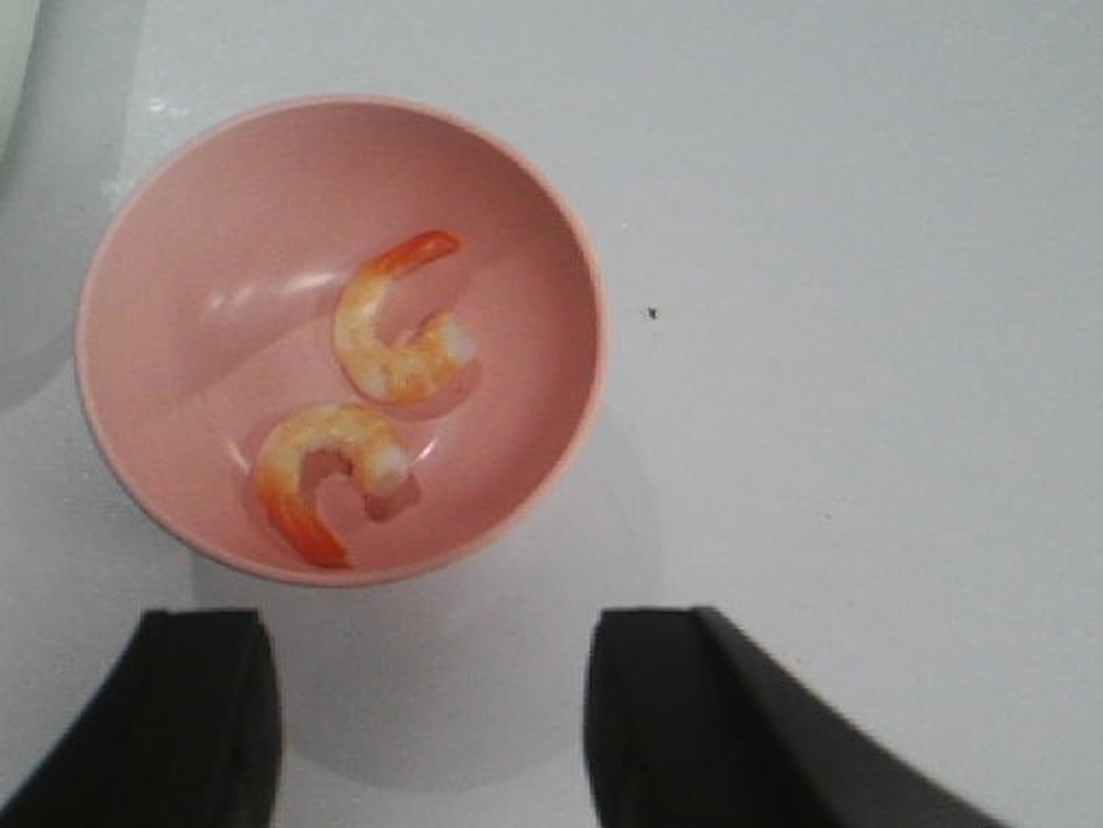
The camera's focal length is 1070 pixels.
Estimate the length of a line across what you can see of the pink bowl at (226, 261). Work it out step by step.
Real size: about 13.2 cm
Edges: (77, 340), (601, 340)
Apparent size = 601 - 77 = 524 px
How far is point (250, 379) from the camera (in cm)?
32.0
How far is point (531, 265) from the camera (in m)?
0.300
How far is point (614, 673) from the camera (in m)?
0.100
